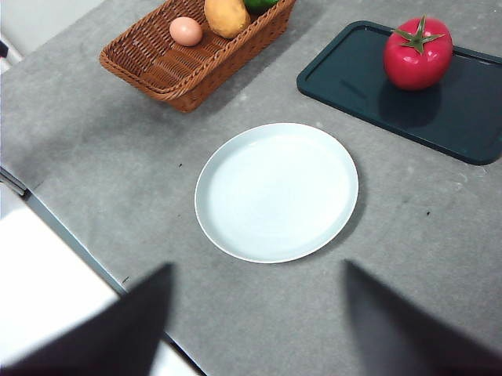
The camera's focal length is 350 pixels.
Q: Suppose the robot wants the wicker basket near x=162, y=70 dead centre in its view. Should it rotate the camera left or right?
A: Left
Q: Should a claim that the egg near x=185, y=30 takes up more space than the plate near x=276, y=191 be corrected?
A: Yes
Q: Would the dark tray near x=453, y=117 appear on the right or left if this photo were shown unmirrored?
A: Right
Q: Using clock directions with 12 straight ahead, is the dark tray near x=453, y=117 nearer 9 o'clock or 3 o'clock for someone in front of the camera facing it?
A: 9 o'clock
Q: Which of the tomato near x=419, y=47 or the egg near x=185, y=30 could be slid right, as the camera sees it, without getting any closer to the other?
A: The tomato
